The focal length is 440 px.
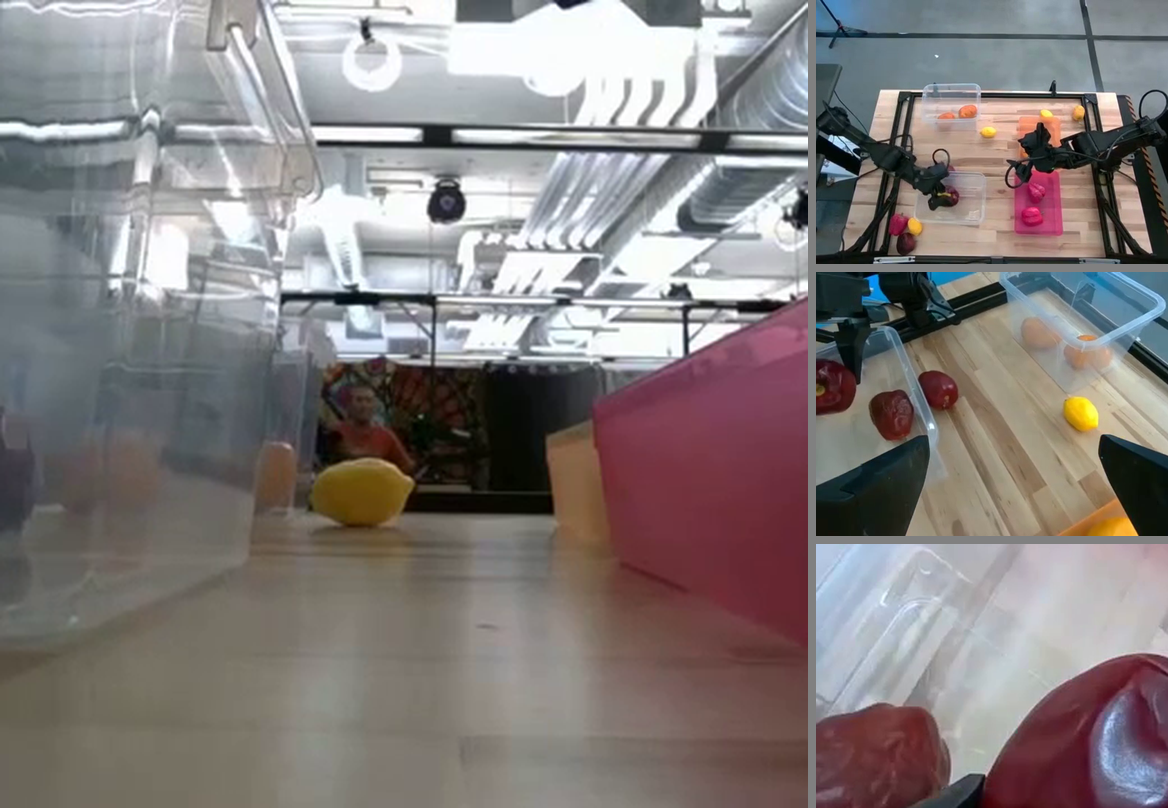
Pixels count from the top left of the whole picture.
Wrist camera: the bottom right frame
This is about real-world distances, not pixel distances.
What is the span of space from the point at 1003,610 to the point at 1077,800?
22.6 centimetres

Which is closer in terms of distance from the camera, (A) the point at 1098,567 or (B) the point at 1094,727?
(B) the point at 1094,727

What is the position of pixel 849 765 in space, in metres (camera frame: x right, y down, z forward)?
(-0.054, 0.035, 0.186)

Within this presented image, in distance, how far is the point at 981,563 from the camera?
0.290m

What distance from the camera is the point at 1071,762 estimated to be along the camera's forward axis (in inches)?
3.07

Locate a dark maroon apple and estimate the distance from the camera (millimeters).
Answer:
(1149,799), 70 millimeters

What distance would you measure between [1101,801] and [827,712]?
0.675ft

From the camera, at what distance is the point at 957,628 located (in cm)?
27.9

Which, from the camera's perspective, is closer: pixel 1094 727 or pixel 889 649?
pixel 1094 727

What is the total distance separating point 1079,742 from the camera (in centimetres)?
7.9

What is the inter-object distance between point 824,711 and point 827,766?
0.234 feet

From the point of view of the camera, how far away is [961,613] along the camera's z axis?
0.282 m

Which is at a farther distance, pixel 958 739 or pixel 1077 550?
pixel 1077 550

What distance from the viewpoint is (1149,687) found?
0.268 ft

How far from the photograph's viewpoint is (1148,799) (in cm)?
7.0

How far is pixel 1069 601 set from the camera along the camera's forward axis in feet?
1.016

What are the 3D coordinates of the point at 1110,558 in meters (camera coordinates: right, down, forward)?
(0.088, -0.088, 0.325)

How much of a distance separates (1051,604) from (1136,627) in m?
0.074
